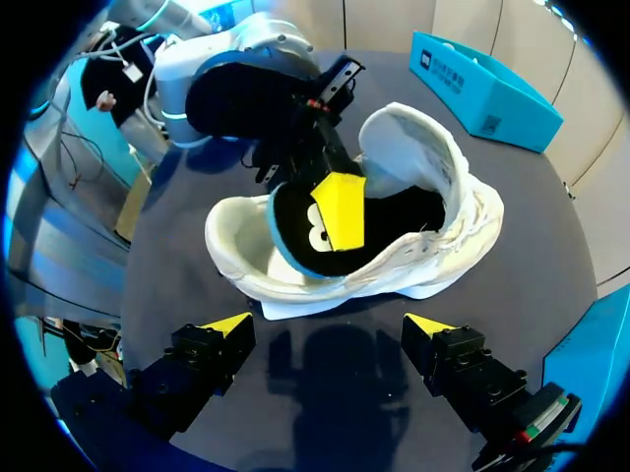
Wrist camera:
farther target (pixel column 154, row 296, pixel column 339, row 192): pixel column 154, row 296
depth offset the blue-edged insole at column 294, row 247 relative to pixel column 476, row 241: -0.050 m
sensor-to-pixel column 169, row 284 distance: 0.213 m
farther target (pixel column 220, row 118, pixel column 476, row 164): pixel column 476, row 164
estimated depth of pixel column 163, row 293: 0.208 m
